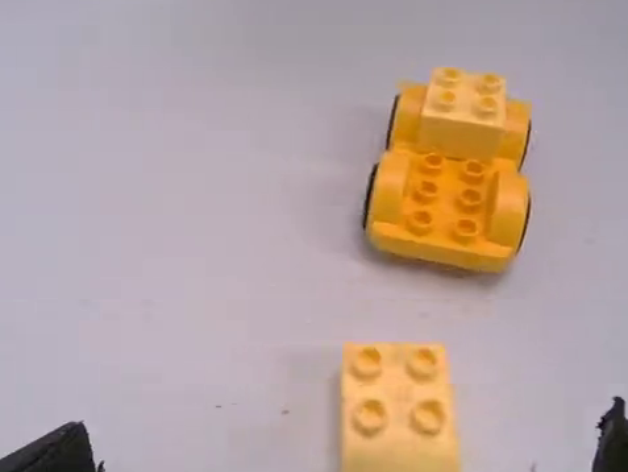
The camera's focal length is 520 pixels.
Q: Tell me which is smaller in real life, the loose yellow block at (398, 435) or the wheeled yellow vehicle.
A: the loose yellow block
Q: left or right: which way must the wheeled yellow vehicle shift to be centred horizontally in the frame?
A: left
Q: To sit in the horizontal centre of the image, should the paler block at (464, 119) move right or left?
A: left
Q: With respect to the loose yellow block at (398, 435), does the paler block at (464, 119) appear down or up in the frame?
A: up
